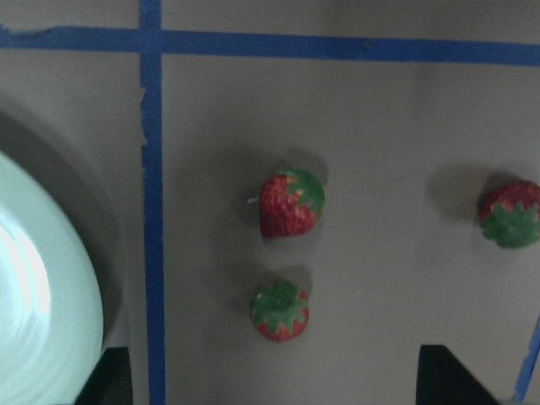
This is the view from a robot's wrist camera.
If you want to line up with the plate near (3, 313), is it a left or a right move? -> Left.
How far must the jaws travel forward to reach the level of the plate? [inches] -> 3.3 inches.
